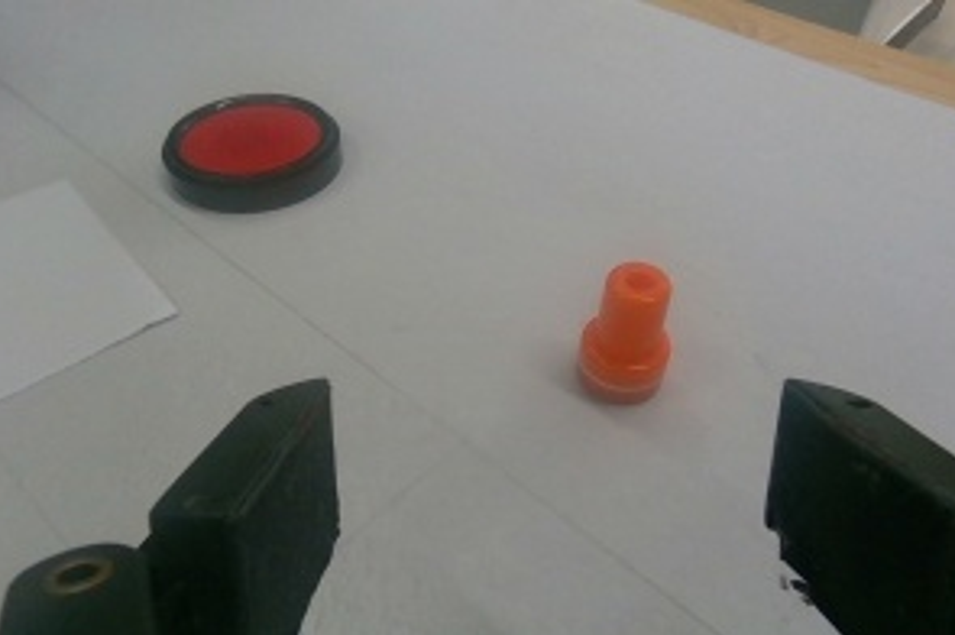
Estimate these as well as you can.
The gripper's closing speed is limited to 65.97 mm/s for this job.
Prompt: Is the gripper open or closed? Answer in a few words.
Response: It is open

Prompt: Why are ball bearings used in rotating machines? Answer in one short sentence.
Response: They reduce friction between moving parts so that shafts turn smoothly.

Prompt: From the image, estimate how long the small orange plastic stamper at (626, 332) really is. (Unit: cm) Use a full sentence.
Response: In the real world, the longest dimension of the small orange plastic stamper at (626, 332) is about 4.0 centimeters.

Prompt: Depth check: which is nearer the camera, the tabletop at (810, 196) or the small orange plastic stamper at (626, 332)? Use a full sentence.
Response: In this photo, of the tabletop at (810, 196) and the small orange plastic stamper at (626, 332), the one closer to the camera is the small orange plastic stamper.

Prompt: Does a 1 centimeter opening suffice to grasp the small orange plastic stamper at (626, 332) across its width? Reply YES or NO.
Response: NO

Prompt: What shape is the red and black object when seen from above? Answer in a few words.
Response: A round disc

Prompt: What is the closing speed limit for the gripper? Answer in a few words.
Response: 65.97 mm/s

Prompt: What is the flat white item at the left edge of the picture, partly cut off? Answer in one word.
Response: Paper

